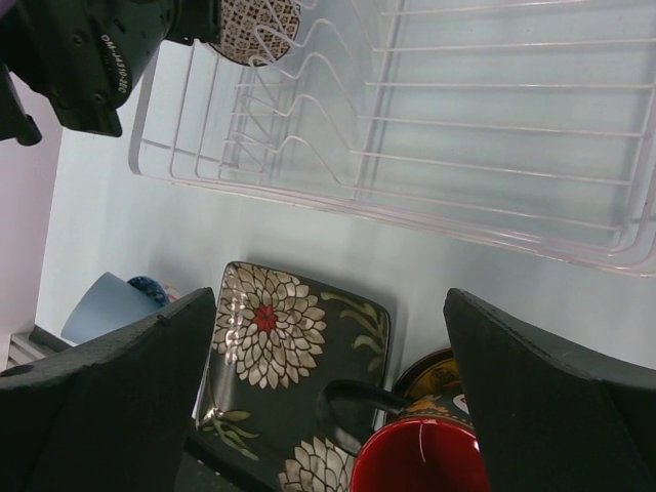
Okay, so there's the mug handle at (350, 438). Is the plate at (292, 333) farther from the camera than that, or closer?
farther
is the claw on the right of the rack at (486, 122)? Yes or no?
no
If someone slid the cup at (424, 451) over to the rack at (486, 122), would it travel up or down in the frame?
up
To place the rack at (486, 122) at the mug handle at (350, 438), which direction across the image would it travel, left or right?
left
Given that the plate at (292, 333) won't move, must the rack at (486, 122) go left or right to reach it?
left
